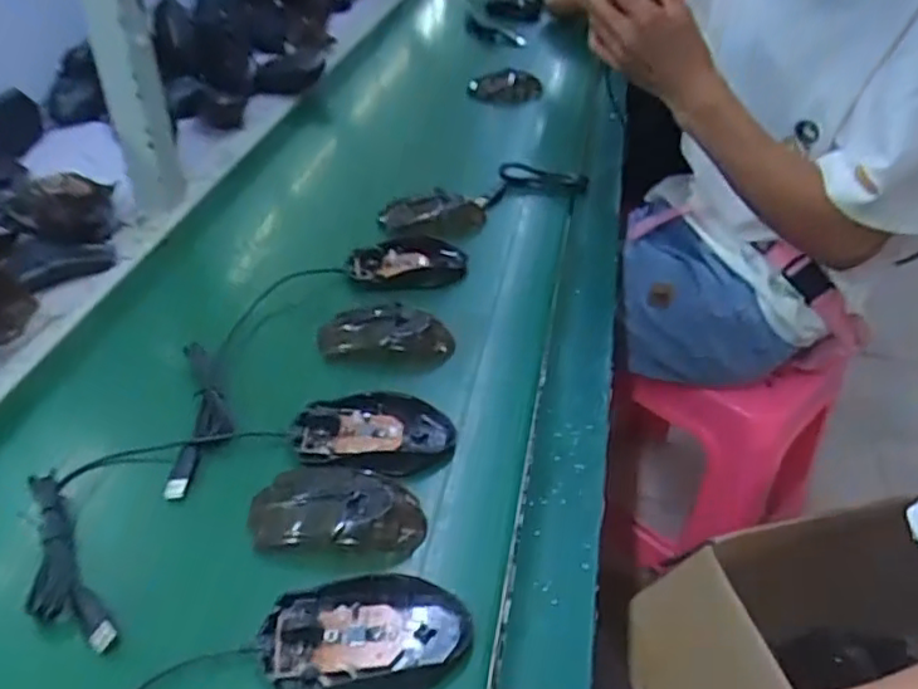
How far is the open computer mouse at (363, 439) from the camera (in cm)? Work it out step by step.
Edges: (292, 423), (455, 447)
Physical size ~ 11.8 cm
Size in pixels = sqrt((455 - 292)**2 + (447 - 423)**2) = 165 px
Focal length ~ 730 px
Distance from the camera = focal length * physical size / size in pixels = 730 * 11.8 / 165 = 52.2 cm
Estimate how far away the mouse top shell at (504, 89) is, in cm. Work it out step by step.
Edges: (466, 87), (543, 87)
Physical size ~ 11.1 cm
Size in pixels = 543 - 466 = 77 px
Distance from the camera = focal length * physical size / size in pixels = 730 * 11.1 / 77 = 105.2 cm
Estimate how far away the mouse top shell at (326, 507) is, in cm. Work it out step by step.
Edges: (248, 509), (426, 520)
Physical size ~ 11.4 cm
Size in pixels = sqrt((426 - 248)**2 + (520 - 509)**2) = 178 px
Distance from the camera = focal length * physical size / size in pixels = 730 * 11.4 / 178 = 46.8 cm
